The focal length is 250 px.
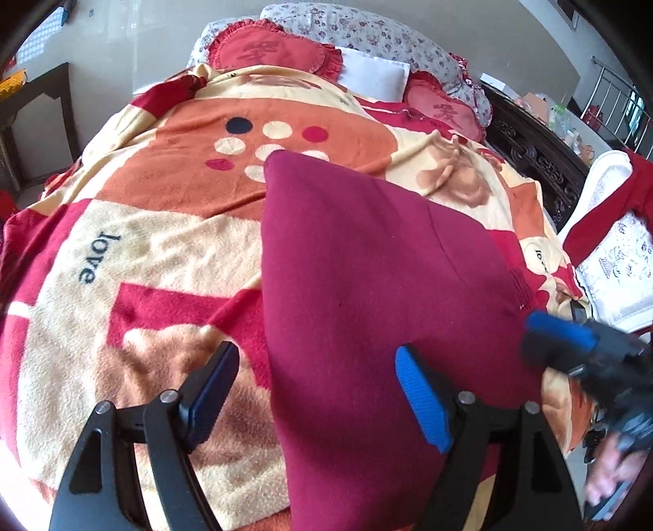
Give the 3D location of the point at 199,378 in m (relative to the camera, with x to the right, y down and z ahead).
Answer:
(-0.044, 0.038, 0.082)

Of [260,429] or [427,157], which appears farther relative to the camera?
[427,157]

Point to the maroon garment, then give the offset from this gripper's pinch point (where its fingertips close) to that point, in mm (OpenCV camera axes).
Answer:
(367, 286), offset (29, -31, 4)

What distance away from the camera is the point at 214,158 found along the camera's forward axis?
24.7cm

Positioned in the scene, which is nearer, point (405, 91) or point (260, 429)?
point (260, 429)

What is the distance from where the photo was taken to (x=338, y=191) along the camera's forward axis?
0.17 m

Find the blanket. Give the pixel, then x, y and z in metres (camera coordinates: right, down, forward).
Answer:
(163, 253), at (-0.125, -0.021, 0.178)

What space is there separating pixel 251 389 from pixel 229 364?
5.5cm

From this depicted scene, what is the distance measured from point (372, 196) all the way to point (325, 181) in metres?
0.04

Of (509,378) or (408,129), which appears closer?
(509,378)

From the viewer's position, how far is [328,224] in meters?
0.15

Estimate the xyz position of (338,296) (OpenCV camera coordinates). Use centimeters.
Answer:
(1.2, 0.9, 12.7)

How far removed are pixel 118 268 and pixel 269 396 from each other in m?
0.15

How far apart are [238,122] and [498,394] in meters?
0.38

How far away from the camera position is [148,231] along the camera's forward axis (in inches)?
7.14

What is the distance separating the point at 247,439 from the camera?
0.400ft

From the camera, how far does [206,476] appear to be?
0.10 meters

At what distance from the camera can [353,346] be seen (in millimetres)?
116

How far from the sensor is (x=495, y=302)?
146 mm
